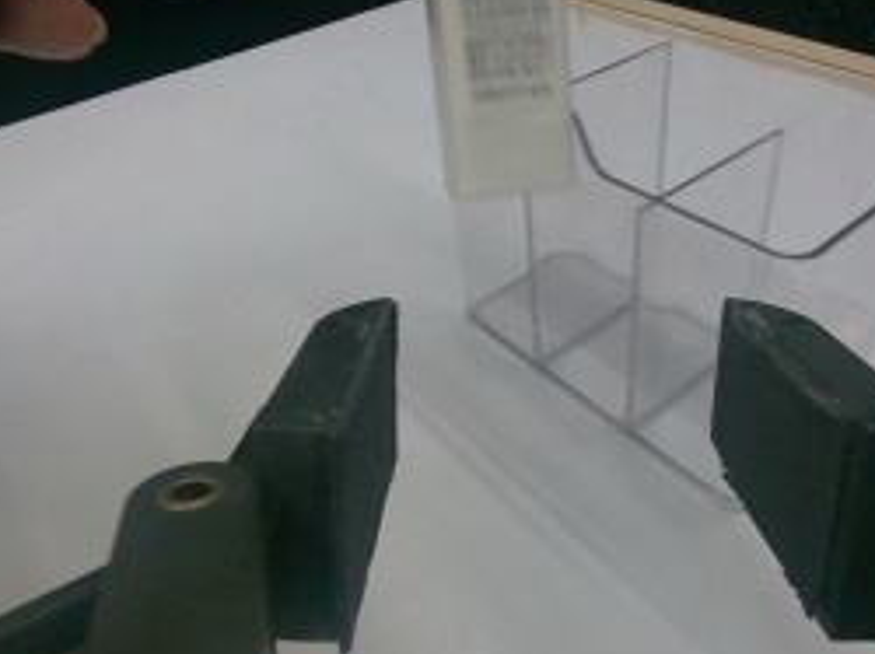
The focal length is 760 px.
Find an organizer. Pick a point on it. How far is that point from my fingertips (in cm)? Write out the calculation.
Where the fingertips would meet: pixel (548, 358), depth ~ 11.2 cm
Organizer: pixel (743, 197), depth ~ 20.8 cm
Forward = object depth - fingertip depth = 20.8 - 11.2 = 9.6 cm
Right of the fingertips ~ 6.1 cm
Down from the fingertips ~ -3.8 cm
Distance = sqrt(forward**2 + right**2 + down**2) = sqrt(9.6**2 + 6.1**2 + (-3.8)**2) = 12.0 cm
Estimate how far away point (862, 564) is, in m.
0.073
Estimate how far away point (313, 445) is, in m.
0.070
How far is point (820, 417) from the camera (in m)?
0.074
